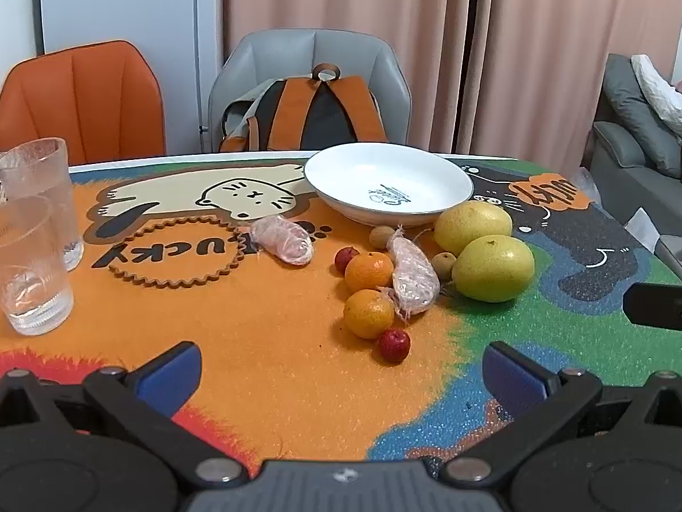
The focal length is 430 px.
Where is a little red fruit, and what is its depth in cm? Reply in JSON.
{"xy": [395, 344], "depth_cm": 31.5}
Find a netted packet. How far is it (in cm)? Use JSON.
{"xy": [412, 280], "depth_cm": 36.1}
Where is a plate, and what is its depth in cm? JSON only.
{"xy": [387, 191], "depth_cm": 55.8}
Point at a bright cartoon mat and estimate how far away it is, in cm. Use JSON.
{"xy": [246, 320], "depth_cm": 35.0}
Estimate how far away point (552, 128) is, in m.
1.937
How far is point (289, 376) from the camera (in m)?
0.305
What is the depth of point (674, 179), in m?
1.679
